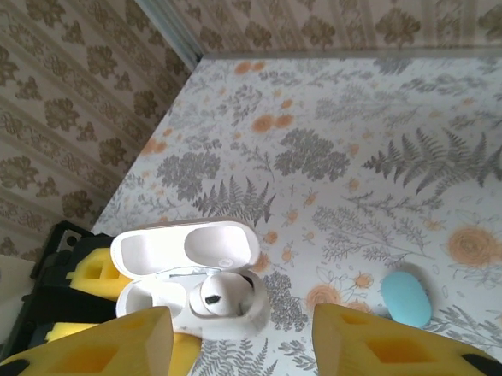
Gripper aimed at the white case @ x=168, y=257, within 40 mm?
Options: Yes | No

Yes

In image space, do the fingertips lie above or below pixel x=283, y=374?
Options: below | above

above

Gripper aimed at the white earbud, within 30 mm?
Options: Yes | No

Yes

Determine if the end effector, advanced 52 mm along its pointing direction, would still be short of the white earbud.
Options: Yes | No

No

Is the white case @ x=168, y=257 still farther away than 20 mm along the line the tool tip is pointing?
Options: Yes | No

Yes

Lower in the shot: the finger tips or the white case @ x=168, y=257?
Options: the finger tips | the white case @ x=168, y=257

the finger tips

